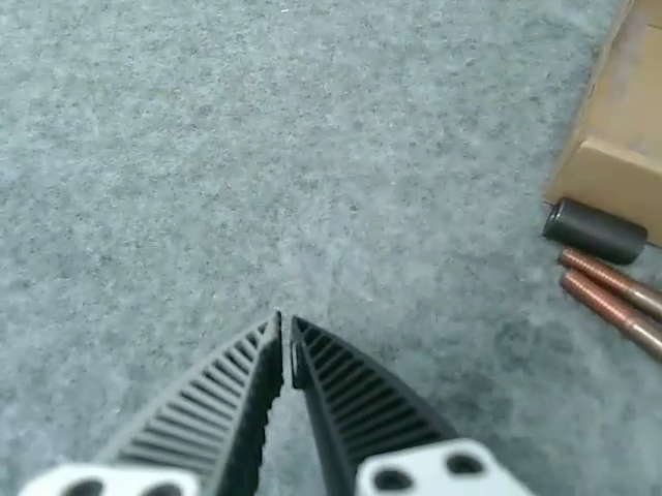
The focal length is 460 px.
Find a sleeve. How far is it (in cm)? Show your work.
Location: (595, 230)
Endpoints: (588, 252), (603, 212)
Apparent size = √((603 - 588)² + (252 - 212)²) = 43 px
True size ≈ 1.7 cm
Distance from the camera = focal length × true size / apparent size = 460 × 1.7 / 43 = 18.2 cm
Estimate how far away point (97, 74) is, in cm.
28.1
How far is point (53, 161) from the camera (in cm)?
24.8
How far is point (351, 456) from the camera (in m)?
0.081
